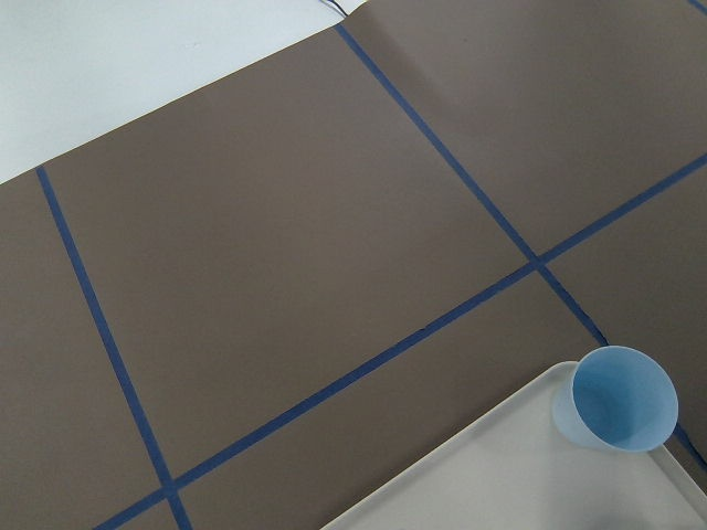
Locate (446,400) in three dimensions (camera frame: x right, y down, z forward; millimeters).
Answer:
(83, 119, 462)

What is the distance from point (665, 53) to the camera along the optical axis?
0.61 metres

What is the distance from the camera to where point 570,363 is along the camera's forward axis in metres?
0.46

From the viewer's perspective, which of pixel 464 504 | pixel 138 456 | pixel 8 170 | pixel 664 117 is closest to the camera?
pixel 464 504

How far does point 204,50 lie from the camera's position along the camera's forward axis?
794 mm

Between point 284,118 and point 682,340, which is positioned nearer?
point 682,340

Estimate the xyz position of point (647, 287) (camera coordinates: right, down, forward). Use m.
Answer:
(0.283, 0.019, 0.495)

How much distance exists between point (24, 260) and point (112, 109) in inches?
12.15

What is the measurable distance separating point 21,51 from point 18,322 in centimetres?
53.7

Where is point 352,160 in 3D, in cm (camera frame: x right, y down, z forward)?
(-0.1, -12.0, 57.1)

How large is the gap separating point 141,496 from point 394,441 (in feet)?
0.73

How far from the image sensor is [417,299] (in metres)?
0.50

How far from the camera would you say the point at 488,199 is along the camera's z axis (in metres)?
0.54

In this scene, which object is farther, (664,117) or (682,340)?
(664,117)

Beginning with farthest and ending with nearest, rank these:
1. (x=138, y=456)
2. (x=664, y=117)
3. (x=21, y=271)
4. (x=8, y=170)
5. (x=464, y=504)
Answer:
1. (x=8, y=170)
2. (x=664, y=117)
3. (x=21, y=271)
4. (x=138, y=456)
5. (x=464, y=504)

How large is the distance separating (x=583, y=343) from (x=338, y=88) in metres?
0.39

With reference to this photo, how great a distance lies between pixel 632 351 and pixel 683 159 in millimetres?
282

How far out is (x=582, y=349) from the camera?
0.47 metres

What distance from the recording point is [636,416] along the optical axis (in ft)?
1.35

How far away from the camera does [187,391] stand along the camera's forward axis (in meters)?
0.48

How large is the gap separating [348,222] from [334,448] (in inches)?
8.89

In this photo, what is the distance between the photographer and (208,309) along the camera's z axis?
510 mm

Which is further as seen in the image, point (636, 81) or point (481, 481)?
point (636, 81)
